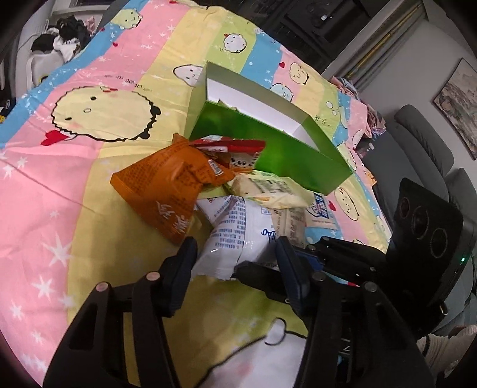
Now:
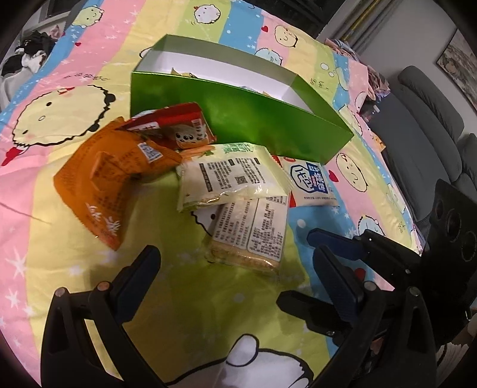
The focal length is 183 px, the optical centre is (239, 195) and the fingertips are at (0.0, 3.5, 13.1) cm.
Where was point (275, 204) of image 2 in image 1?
[297, 221]
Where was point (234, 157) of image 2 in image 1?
[270, 181]
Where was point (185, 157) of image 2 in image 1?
[235, 176]
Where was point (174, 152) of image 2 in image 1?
[230, 171]
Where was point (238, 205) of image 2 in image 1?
[273, 218]
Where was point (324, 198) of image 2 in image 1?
[326, 222]
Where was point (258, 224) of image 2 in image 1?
[287, 234]
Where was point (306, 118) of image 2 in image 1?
[315, 155]
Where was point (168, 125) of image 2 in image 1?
[233, 151]
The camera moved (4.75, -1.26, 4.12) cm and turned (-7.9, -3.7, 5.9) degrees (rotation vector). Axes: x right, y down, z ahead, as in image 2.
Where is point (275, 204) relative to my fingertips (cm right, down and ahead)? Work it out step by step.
Same point in image 1: (297, 221)
Lens distortion: small
Without the rotation = (297, 221) rotated by (7.9, 3.7, -5.9) degrees = (311, 189)
Parallax in x = 311 − 275 = 36 px
Pixels from centre = 311 − 239 = 72 px
Depth = (focal length × move right − pixels from centre × move ahead) / parallax = (183 × 4.75 − 72 × 4.12) / 36 = (869.25 − 296.64) / 36 = 572.61 / 36 = 15.9 cm
Right of the camera = (x − centre x) × depth / focal length = (275 − 239) × 15.9 / 183 = 3.1 cm
Down from the camera = (y − centre y) × depth / focal length = (204 − 195) × 15.9 / 183 = 0.8 cm
From the fingertips = (right, down, depth) − fingertips = (3.1, 0.8, 15.9) − (0.0, 3.5, 13.1) = (3.1, -2.7, 2.8) cm
Between the fingers? no
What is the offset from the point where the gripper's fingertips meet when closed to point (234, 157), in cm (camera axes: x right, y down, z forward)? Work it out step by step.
Same point in image 1: (270, 181)
Lens distortion: small
Without the rotation = (270, 181) rotated by (7.9, 3.7, -5.9) degrees = (280, 151)
Parallax in x = 280 − 234 = 46 px
Pixels from centre = 280 − 239 = 41 px
Depth = (focal length × move right − pixels from centre × move ahead) / parallax = (183 × 4.75 − 41 × 4.12) / 46 = (869.25 − 168.92) / 46 = 700.33 / 46 = 15.2 cm
Right of the camera = (x − centre x) × depth / focal length = (234 − 239) × 15.2 / 183 = -0.4 cm
Down from the camera = (y − centre y) × depth / focal length = (157 − 195) × 15.2 / 183 = -3.2 cm
From the fingertips = (right, down, depth) − fingertips = (-0.4, -3.2, 15.2) − (0.0, 3.5, 13.1) = (-0.4, -6.7, 2.1) cm
Between the fingers? no
